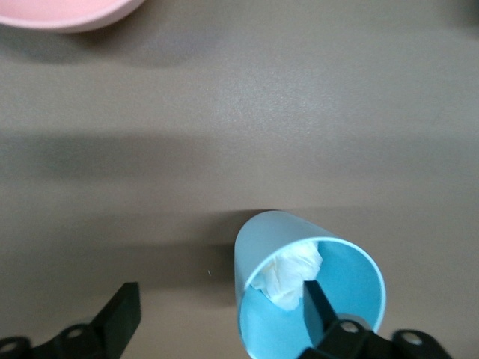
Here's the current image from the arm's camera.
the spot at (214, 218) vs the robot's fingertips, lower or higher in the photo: higher
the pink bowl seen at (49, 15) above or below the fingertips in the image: above
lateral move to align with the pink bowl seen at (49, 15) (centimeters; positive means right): -9
